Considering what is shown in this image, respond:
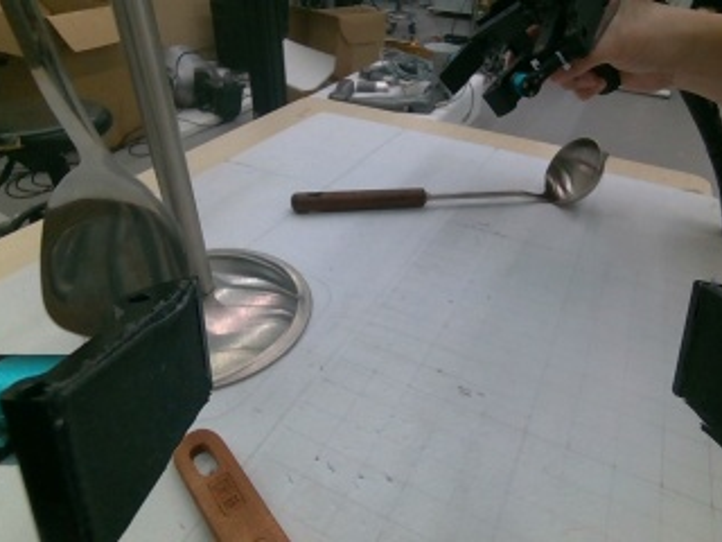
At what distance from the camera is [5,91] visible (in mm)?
2126

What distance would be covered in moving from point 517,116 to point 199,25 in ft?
6.200

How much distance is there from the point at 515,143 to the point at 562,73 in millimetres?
282

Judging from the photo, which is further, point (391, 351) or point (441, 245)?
point (441, 245)

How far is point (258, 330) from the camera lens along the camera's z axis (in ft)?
1.073

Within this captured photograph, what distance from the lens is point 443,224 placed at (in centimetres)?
44.7

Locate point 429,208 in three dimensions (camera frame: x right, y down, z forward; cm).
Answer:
(6.7, -6.0, 47.0)

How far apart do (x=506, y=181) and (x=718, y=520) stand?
0.367 m

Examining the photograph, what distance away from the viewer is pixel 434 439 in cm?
26.6

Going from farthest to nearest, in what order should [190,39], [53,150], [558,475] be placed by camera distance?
[190,39], [53,150], [558,475]

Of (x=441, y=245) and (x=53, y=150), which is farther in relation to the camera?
(x=53, y=150)

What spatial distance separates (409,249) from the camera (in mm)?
415

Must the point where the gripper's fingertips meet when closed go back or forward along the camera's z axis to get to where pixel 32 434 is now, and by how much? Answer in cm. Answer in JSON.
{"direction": "back", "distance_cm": 5.8}

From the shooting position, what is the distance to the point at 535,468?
0.252 meters

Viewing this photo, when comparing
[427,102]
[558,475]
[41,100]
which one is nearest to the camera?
[558,475]

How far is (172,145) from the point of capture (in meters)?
0.276

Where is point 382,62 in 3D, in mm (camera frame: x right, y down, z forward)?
(113, -1061, 2480)

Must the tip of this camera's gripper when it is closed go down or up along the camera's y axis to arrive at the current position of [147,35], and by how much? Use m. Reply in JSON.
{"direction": "up", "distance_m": 0.121}

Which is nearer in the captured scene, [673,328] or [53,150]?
[673,328]

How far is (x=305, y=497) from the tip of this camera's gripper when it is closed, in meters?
0.170

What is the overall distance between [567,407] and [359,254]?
19.9cm

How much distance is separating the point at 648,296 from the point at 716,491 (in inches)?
6.39

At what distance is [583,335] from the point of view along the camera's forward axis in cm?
33.2

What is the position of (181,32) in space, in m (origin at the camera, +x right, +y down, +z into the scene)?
(-0.992, -1.324, 2.777)

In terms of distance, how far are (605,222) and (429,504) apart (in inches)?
13.39

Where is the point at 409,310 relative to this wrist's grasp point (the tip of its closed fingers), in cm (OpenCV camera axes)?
(1.8, 2.1, 23.9)

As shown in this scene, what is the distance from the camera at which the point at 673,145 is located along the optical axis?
87.36 inches
